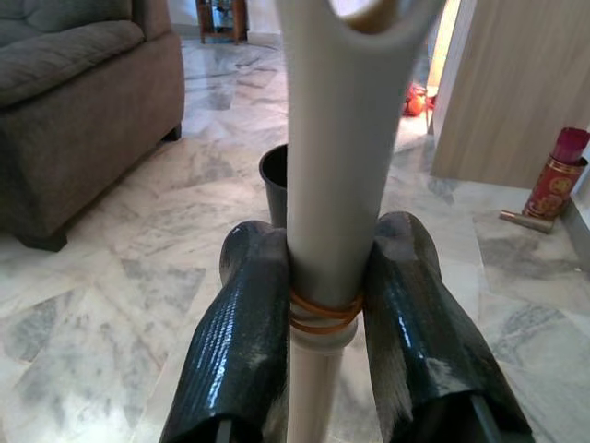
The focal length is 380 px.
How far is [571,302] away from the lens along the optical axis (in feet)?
3.295

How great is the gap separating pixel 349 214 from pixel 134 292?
42.95 inches

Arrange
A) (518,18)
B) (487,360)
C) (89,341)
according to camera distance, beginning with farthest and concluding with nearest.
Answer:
(518,18) > (89,341) > (487,360)

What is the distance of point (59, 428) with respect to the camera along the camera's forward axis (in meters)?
0.771

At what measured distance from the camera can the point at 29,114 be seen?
91.1 cm

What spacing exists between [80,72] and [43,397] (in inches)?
33.06

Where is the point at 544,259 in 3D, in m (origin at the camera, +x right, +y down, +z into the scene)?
(0.741, 0.120, 1.127)

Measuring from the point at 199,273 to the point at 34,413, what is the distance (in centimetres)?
47.5

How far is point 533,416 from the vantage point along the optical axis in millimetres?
791

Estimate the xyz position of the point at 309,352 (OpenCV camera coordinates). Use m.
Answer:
(0.003, 0.036, 0.103)

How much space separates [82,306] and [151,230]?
32.3cm

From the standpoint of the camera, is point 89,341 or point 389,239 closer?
point 389,239

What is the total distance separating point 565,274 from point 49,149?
1472mm

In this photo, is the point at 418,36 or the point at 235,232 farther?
the point at 235,232

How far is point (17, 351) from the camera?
2.954 ft

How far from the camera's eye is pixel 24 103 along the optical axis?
2.956 feet

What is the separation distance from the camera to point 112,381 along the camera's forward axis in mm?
847

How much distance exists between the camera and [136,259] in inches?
44.59

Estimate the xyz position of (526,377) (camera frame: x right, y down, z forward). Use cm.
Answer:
(52.0, 35.8, 85.1)

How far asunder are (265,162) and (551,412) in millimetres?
888

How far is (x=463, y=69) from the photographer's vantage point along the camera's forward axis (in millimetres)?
1231

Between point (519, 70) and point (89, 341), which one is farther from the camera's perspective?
point (519, 70)

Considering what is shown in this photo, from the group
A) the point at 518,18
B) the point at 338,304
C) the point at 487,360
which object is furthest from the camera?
the point at 518,18
